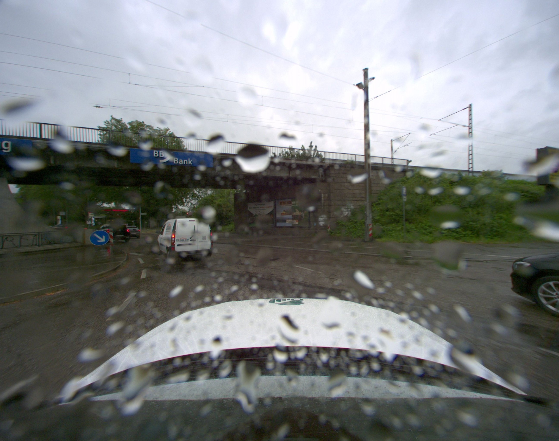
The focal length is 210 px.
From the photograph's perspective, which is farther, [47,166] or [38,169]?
[38,169]

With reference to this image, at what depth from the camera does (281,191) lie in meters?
20.5

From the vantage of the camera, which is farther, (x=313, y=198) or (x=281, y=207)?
(x=281, y=207)

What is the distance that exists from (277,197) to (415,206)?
11703 mm

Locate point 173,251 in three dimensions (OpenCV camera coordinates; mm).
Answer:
(-4154, 1225, 7934)

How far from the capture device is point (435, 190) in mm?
16080

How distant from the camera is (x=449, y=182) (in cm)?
1854

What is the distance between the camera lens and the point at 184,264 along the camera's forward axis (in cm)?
795

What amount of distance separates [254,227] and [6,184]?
17088 millimetres

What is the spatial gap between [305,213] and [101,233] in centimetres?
1406

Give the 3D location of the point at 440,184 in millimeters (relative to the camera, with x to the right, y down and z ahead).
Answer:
(13084, -2916, 17461)

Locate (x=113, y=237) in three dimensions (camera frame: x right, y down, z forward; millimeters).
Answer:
(-6951, 743, 8551)

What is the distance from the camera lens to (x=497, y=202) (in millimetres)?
14659

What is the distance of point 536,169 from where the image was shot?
632 inches

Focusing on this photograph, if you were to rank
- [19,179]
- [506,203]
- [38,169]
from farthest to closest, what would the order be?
[19,179], [38,169], [506,203]

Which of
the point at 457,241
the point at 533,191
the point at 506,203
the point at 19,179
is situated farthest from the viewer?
the point at 533,191

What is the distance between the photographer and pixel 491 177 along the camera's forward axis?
915 inches

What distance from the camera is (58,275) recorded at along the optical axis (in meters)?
7.43

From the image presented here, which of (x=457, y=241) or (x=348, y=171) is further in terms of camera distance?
(x=348, y=171)

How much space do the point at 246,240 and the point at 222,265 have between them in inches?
345

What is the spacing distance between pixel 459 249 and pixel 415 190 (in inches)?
313

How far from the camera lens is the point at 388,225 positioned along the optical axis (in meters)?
15.9

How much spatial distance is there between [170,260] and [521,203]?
871 inches
